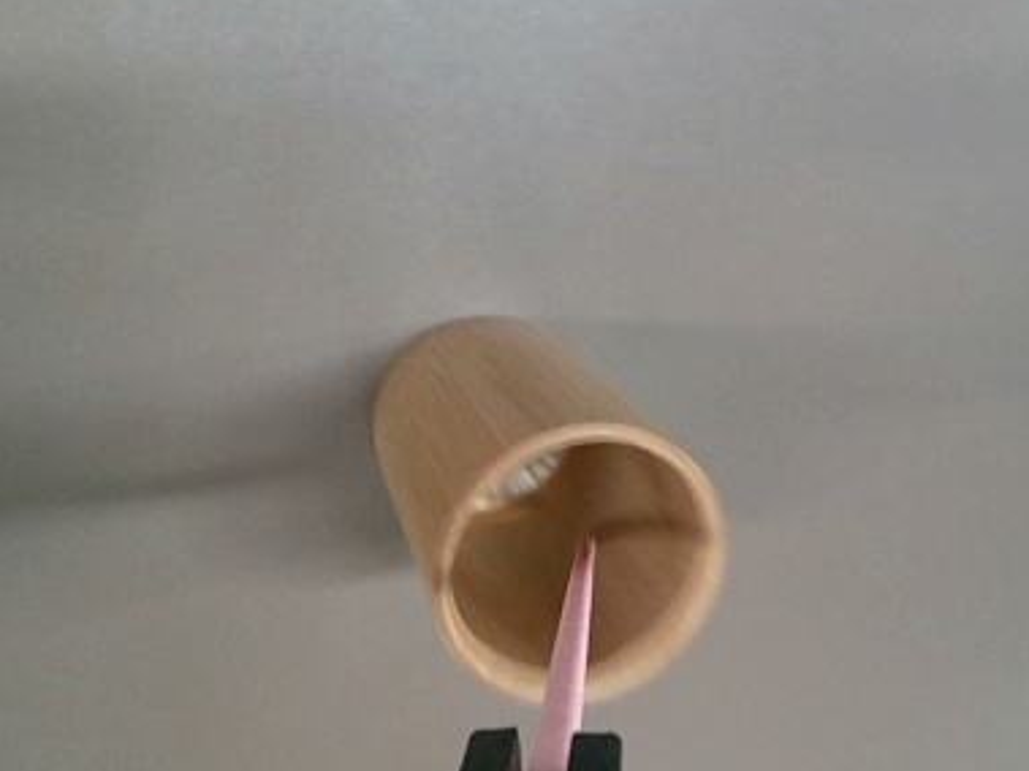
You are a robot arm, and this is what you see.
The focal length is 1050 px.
how wide the tall orange-brown cylindrical holder is?
[A] 3.6 cm
[B] 0.8 cm
[C] 7.3 cm
[D] 1.7 cm
Answer: C
The tall orange-brown cylindrical holder — depth?
[A] 111.5 cm
[B] 12.5 cm
[C] 26.0 cm
[D] 53.8 cm
Answer: C
Report the depth value at the pale pink chopstick.
[A] 10.3 cm
[B] 19.3 cm
[C] 5.4 cm
Answer: B
Based on this photo, what's the distance between the tall orange-brown cylindrical holder at <511, 454> and the pale pink chopstick at <566, 685>?
[A] 57.6 cm
[B] 15.3 cm
[C] 7.9 cm
[D] 29.7 cm
Answer: C
